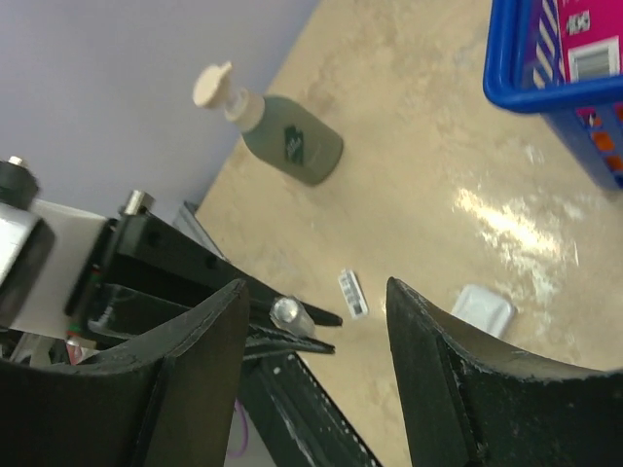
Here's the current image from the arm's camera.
I'm trying to figure out how much farther back point <329, 309> is than point <484, 217>. Any idea? 9.4 centimetres
Estimate the camera's range to point <331, 434>. 43.0 centimetres
How far away from the viewer does point <480, 297> sit? 35.3 centimetres
Tell me if point <477, 440> is beyond 4 centimetres from the camera. yes
Point <323, 137> is less than 30 centimetres from camera, true? no
How far is point <262, 36> from me, looking through this camera? 67.6 centimetres
